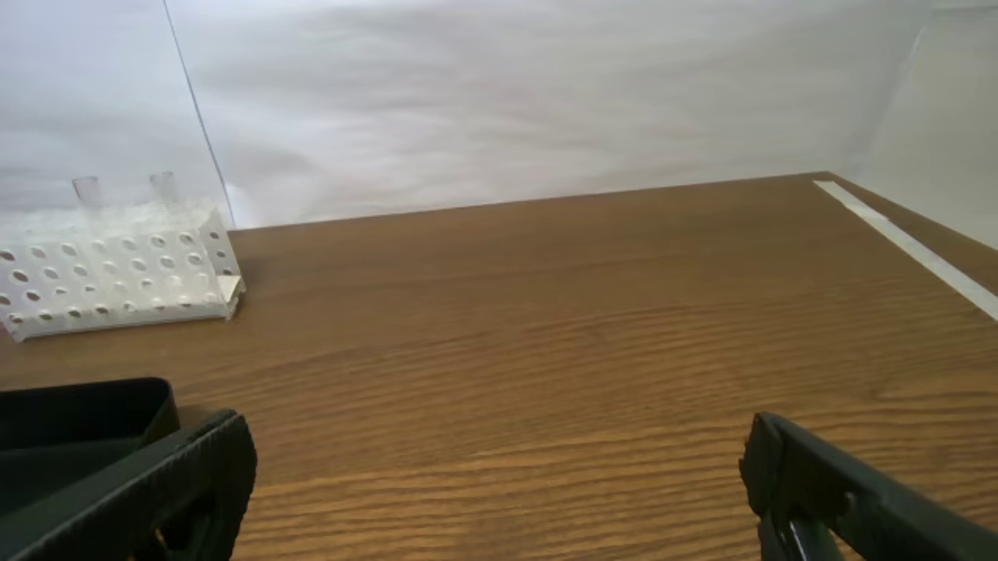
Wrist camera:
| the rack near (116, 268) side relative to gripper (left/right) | Left |
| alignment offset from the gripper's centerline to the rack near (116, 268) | Left: 32cm / down: 11cm |
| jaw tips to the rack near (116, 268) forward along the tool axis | 29cm |
